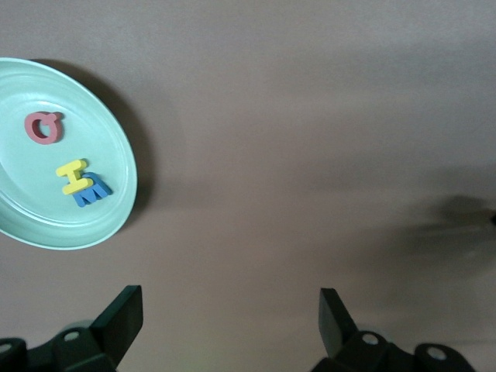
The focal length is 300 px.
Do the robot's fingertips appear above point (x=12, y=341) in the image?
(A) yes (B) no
(A)
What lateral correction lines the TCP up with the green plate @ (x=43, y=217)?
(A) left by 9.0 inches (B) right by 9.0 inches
(A)
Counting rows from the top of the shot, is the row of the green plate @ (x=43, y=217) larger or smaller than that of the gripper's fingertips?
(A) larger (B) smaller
(B)
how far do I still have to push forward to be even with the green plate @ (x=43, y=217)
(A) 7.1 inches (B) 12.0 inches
(A)
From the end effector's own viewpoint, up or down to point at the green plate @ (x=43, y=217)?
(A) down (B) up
(B)
